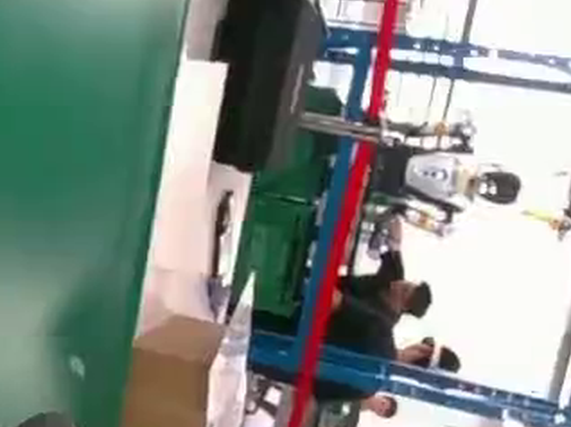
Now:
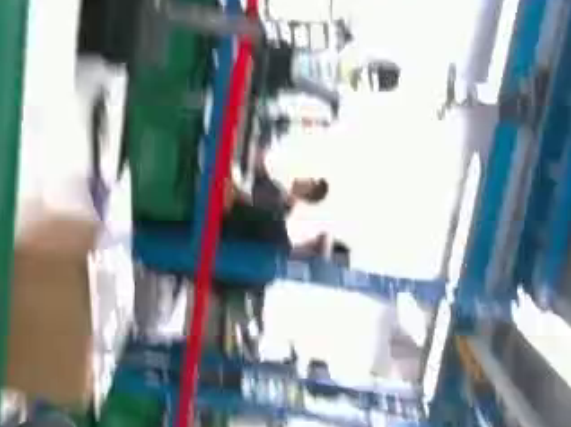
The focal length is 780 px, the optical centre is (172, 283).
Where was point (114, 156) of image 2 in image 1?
[232, 256]
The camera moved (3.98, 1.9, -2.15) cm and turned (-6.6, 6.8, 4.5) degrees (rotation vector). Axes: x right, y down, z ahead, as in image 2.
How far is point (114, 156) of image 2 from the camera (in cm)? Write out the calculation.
In image 1: (232, 256)
Lens distortion: small
Without the rotation = (232, 256) rotated by (6.6, -6.8, -4.5) degrees = (134, 164)
Shift in x = 134 − 114 = 20 px
Pixels from centre = 134 − 172 = -38 px
Depth = (focal length × move right − pixels from centre × move ahead) ÷ shift = (780 × 3.98 − (-38) × (-2.15)) ÷ 20 = (3104.4 − 81.7) ÷ 20 = 3022.7 ÷ 20 = 151.1 cm
